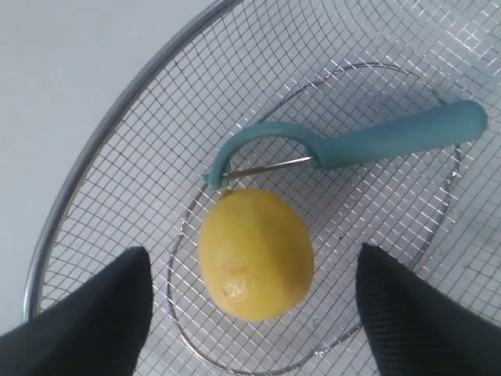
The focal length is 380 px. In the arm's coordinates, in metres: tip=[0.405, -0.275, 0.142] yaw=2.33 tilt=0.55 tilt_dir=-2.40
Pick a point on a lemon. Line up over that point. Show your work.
Lemon: pixel (254, 244)
Spot straight below the gripper: (250, 264)
Offset right in the picture ≈ 0.002 m
Offset up in the picture ≈ 0.008 m
Picture right, in the arm's axes = (cos(yaw), sin(yaw)) = (cos(2.33), sin(2.33)) = (-0.688, 0.725)
Picture up, in the arm's axes = (-sin(yaw), cos(yaw)) = (-0.725, -0.688)
Move = offset right × picture right + offset up × picture up = 0.002 × (-0.688, 0.725) + 0.008 × (-0.725, -0.688) = (-0.007, -0.004) m
Goal = tip + move = (0.405, -0.275) + (-0.007, -0.004) = (0.398, -0.279) m
Distance to move = √((-0.007)² + (-0.004)²) = 0.008 m
Already lined up (within 0.02 m)? 0.008 < 0.02, so yes
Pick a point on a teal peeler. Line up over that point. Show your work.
Teal peeler: pixel (455, 123)
Spot straight below the gripper: (250, 264)
Offset right in the picture ≈ 0.112 m
Offset up in the picture ≈ 0.074 m
Picture right, in the arm's axes = (cos(yaw), sin(yaw)) = (cos(2.33), sin(2.33)) = (-0.688, 0.725)
Picture up, in the arm's axes = (-sin(yaw), cos(yaw)) = (-0.725, -0.688)
Move = offset right × picture right + offset up × picture up = 0.112 × (-0.688, 0.725) + 0.074 × (-0.725, -0.688) = (-0.131, 0.030) m
Goal = tip + move = (0.405, -0.275) + (-0.131, 0.030) = (0.274, -0.245) m
Distance to move = √((-0.131)² + 0.030²) = 0.134 m
Already lined up (within 0.02 m)? 0.134 ≥ 0.02, so no
